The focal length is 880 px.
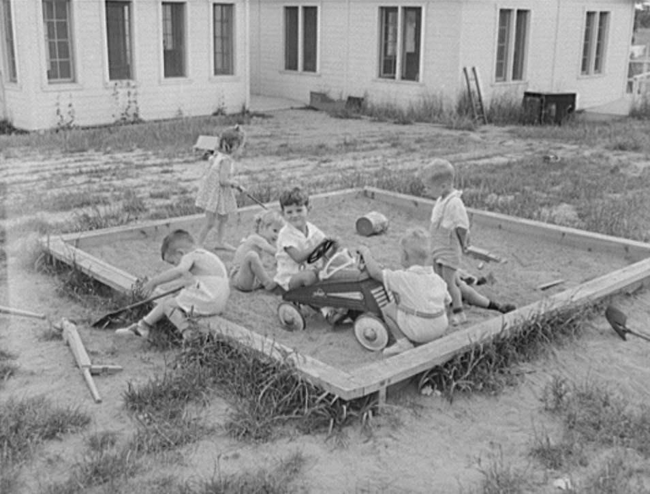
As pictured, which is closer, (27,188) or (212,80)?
(27,188)

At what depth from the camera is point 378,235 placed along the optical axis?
829 cm

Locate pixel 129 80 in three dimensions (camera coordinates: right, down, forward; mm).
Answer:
(-4043, -3432, 18094)

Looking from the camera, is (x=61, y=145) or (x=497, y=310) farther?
(x=61, y=145)

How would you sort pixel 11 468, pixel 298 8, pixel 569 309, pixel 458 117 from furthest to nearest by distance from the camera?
1. pixel 298 8
2. pixel 458 117
3. pixel 569 309
4. pixel 11 468

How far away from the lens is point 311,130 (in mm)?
17953

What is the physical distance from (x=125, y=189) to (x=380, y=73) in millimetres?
12078

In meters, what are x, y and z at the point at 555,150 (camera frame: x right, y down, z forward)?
(4.03, -1.69, 15.31)

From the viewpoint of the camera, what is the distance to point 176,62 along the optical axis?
1908cm

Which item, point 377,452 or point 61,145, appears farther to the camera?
point 61,145

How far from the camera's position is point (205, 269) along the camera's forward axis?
18.0 feet

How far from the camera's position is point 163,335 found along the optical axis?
5.50m

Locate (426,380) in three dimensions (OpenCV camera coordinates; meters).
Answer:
(0.56, 0.74, 4.83)

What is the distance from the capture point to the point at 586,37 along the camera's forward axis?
2377cm

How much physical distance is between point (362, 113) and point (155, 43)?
5391 mm

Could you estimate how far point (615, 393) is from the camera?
4.89 meters

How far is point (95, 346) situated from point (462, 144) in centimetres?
1158

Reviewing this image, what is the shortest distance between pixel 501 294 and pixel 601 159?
828cm

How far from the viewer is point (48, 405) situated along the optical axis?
454 cm

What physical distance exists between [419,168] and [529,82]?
1022 centimetres

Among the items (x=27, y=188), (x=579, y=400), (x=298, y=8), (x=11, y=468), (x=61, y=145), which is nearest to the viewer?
(x=11, y=468)

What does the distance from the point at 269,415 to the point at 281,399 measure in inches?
5.7

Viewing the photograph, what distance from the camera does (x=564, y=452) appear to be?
165 inches
